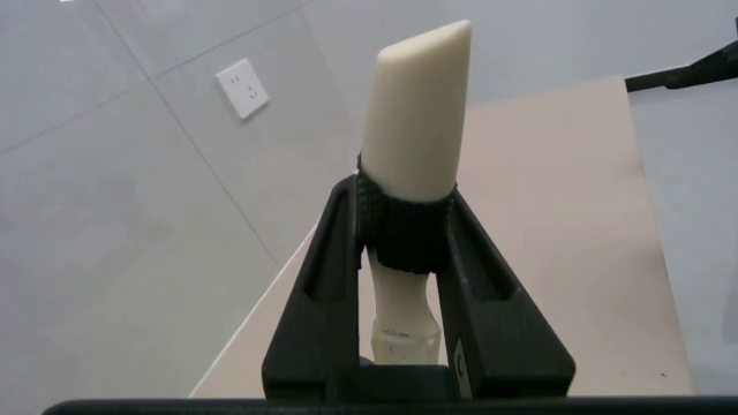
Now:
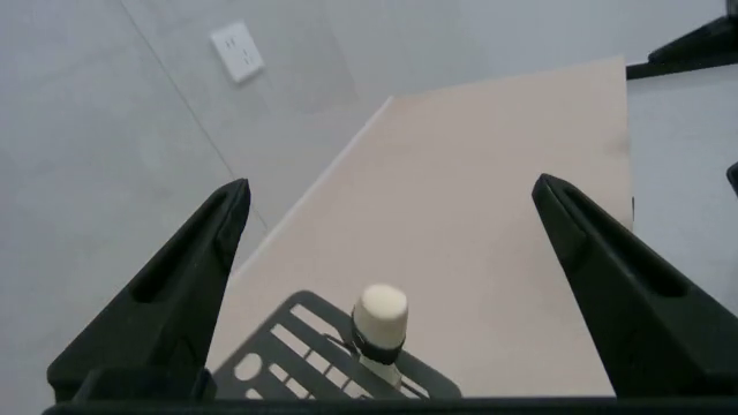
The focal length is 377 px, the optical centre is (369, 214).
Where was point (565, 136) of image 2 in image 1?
[576, 160]
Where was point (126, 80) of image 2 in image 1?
[132, 122]
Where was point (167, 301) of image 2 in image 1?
on the gripper
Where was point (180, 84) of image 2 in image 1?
[186, 123]
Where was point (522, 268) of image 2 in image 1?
[553, 301]
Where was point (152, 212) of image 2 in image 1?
[161, 257]
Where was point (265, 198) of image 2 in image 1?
[274, 234]
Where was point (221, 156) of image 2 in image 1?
[229, 194]
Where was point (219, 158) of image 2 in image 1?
[227, 196]
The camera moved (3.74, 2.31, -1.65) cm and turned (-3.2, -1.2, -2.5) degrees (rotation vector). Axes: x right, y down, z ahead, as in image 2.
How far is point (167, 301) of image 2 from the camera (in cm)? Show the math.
In image 1: it moves with the camera, so can't triangulate
Depth ≈ 7.8 cm
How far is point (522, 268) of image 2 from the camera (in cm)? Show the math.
In image 1: (553, 301)
Lens distortion: small
Corrected for the turn = (553, 301) rotated by (3.2, 1.2, 2.5) degrees = (557, 288)
Shift in x = 557 - 522 = 35 px
Pixels from centre = 557 - 369 = 188 px
Depth = (focal length * move right - pixels from centre * move ahead) / shift = (377 * 3.74 - 188 * (-1.65)) / 35 = (1409.98 - (-310.2)) / 35 = 1720.18 / 35 = 49.1 cm
